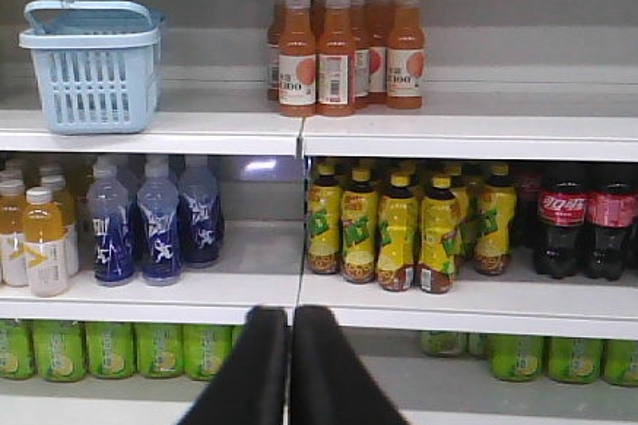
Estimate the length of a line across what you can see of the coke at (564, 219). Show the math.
Actual size: about 7.2 cm
Edge pixels: (539, 216), (582, 222)
Size in the image = sqrt((582 - 539)^2 + (222 - 216)^2) = 43 px
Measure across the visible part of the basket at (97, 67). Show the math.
Actual size: about 18.7 cm
Edge pixels: (35, 66), (159, 69)
Size in the image = sqrt((159 - 35)^2 + (69 - 66)^2) = 124 px
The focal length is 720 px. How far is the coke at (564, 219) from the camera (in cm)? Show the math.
Distance from the camera = focal length * actual size / size in the image = 720 * 7.2 / 43 = 120.6 cm
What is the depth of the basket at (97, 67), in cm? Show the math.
Distance from the camera = focal length * actual size / size in the image = 720 * 18.7 / 124 = 108.6 cm
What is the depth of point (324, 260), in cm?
130.2
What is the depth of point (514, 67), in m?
1.386
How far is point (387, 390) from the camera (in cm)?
139.1
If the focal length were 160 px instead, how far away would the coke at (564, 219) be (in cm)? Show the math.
Distance from the camera = focal length * actual size / size in the image = 160 * 7.2 / 43 = 26.8 cm
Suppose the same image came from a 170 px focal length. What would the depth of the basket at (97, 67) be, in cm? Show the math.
Distance from the camera = focal length * actual size / size in the image = 170 * 18.7 / 124 = 25.6 cm
